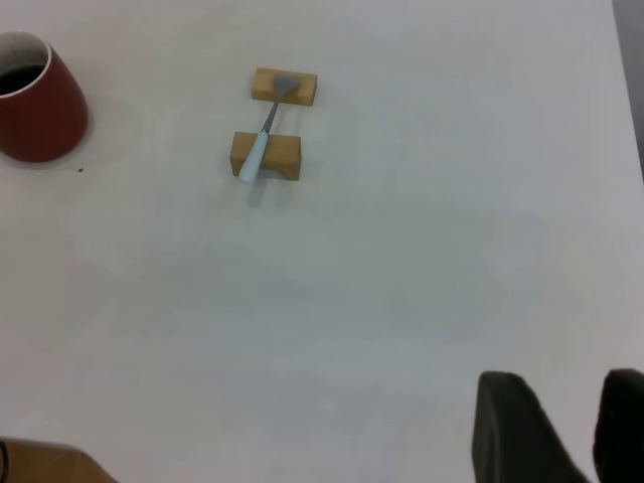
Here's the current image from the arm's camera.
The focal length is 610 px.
As the crow flies, the surface at (458, 217) to the surface at (585, 457) is twenty-one centimetres.
Looking through the camera, the surface at (448, 137) is about fifty-eight centimetres away.
From the lens, the blue spoon at (265, 138) is about fifty-two centimetres away.
Taking the surface at (28, 442) as the reference, the surface at (458, 217) is farther away by ten centimetres.
The camera depth at the surface at (585, 457) is forty-four centimetres.
The camera depth at the surface at (363, 347) is forty-eight centimetres.
From the viewpoint of this photo, the surface at (302, 179) is fifty-five centimetres away.
The surface at (160, 215) and the blue spoon at (265, 138) sit about eleven centimetres from each other.
